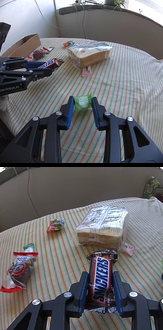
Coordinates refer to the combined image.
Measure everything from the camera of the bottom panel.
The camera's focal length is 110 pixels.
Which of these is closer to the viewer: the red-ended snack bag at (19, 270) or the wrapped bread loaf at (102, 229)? The red-ended snack bag.
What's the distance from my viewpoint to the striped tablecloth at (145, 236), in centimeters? 20.4 centimeters.
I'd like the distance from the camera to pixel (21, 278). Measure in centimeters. 13.7 centimeters.
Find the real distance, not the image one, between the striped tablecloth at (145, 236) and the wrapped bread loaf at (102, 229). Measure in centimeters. 11.4 centimeters.
